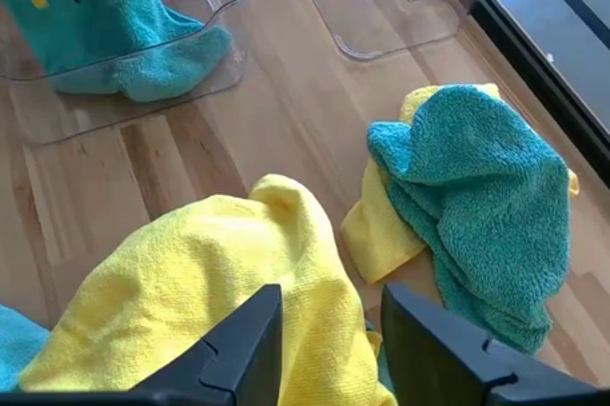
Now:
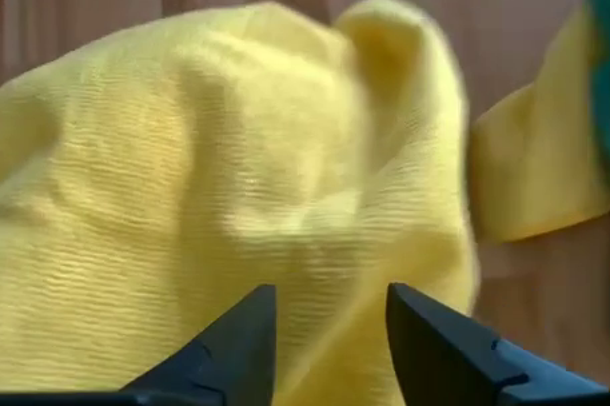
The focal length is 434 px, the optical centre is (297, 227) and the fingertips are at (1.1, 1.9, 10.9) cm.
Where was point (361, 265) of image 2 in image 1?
[304, 302]
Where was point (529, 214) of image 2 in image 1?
[380, 263]
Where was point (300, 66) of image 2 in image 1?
[244, 223]
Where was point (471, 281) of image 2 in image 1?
[359, 305]
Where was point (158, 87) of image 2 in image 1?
[180, 252]
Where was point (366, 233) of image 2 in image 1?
[301, 287]
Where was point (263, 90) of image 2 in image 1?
[232, 239]
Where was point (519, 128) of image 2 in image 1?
[362, 222]
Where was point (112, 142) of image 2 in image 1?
[167, 283]
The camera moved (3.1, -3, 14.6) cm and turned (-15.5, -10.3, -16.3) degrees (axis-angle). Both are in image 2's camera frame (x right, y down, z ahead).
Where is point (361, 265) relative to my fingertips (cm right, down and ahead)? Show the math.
Same point in image 1: (304, 302)
Lens distortion: small
Without the rotation = (304, 302) rotated by (15.5, 10.3, 16.3) degrees = (377, 195)
Disparity in y = 195 - 265 = -70 px
Pixels from centre = 195 - 227 = -32 px
Depth = (focal length * move down - pixels from centre * move ahead) / disparity = (434 * (-3) - (-32) * 14.6) / (-70) = (-1302 - (-467.2)) / (-70) = -834.8 / (-70) = 11.9 cm
Right of the camera = (x - centre x) * depth / focal length = (361 - 297) * 11.9 / 434 = 1.8 cm
Down from the camera = (y - centre y) * depth / focal length = (265 - 227) * 11.9 / 434 = 1.0 cm
Offset = (right, down, depth) - fingertips = (1.8, 1.0, 11.9) - (1.1, 1.9, 10.9) = (0.7, -0.9, 1.0) cm
Between the fingers? maybe
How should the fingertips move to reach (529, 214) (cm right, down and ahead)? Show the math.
Same point in image 1: (380, 263)
Lens distortion: small
Without the rotation = (380, 263) rotated by (15.5, 10.3, 16.3) degrees = (468, 180)
Disparity in x = 468 - 529 = -61 px
Pixels from centre = 468 - 297 = 171 px
Depth = (focal length * move right - pixels from centre * move ahead) / disparity = (434 * 3.1 - 171 * 14.6) / (-61) = (1345.4 - 2496.6) / (-61) = -1151.2 / (-61) = 18.9 cm
Right of the camera = (x - centre x) * depth / focal length = (529 - 297) * 18.9 / 434 = 10.1 cm
Down from the camera = (y - centre y) * depth / focal length = (214 - 227) * 18.9 / 434 = -0.6 cm
Offset = (right, down, depth) - fingertips = (10.1, -0.6, 18.9) - (1.1, 1.9, 10.9) = (9.0, -2.5, 8.0) cm
Between the fingers? no
